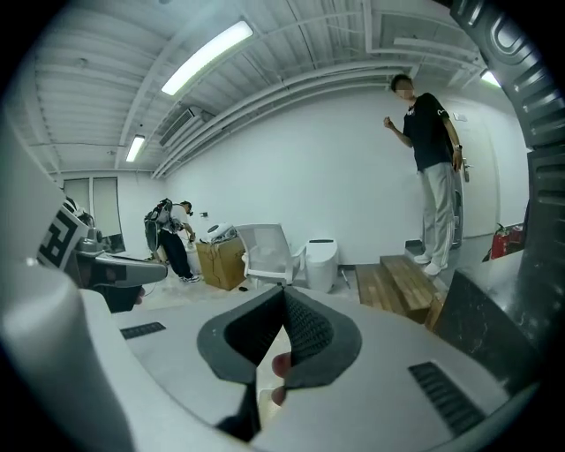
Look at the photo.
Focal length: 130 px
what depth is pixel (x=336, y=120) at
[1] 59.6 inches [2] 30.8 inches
[1] 59.6 inches

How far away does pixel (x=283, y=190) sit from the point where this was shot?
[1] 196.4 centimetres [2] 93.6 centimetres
[1] 196.4 centimetres

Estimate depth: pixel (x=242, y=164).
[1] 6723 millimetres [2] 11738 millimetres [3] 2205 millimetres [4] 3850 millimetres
[3] 2205 millimetres

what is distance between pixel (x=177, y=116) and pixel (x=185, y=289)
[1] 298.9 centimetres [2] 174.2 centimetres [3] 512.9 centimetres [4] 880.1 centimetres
[1] 298.9 centimetres

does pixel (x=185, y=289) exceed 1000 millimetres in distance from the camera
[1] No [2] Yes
[2] Yes

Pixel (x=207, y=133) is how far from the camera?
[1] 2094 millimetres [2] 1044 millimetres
[1] 2094 millimetres

